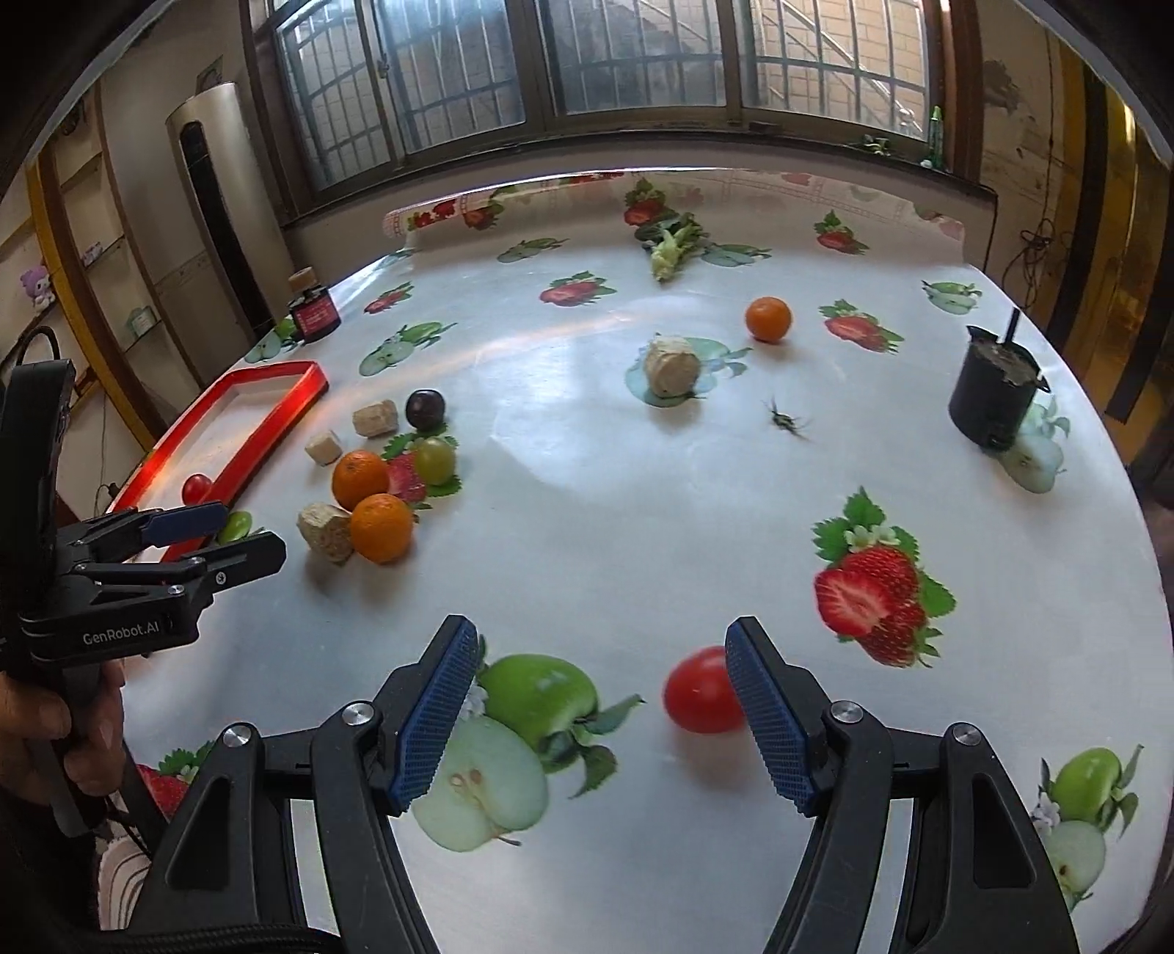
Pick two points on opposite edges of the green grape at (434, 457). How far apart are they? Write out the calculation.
Actual size ≈ 2.7 cm
Edge pixels: (434, 437), (434, 485)
Size in pixels = 485 − 437 = 48 px
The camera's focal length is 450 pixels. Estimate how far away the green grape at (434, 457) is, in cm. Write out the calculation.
Distance from the camera = focal length × actual size ÷ size in pixels = 450 × 2.7 ÷ 48 = 25.3 cm
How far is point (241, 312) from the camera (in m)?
1.420
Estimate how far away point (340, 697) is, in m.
0.170
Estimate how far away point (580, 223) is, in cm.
56.2
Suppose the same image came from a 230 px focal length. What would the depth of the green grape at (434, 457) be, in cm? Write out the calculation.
Distance from the camera = focal length × actual size ÷ size in pixels = 230 × 2.7 ÷ 48 = 12.9 cm
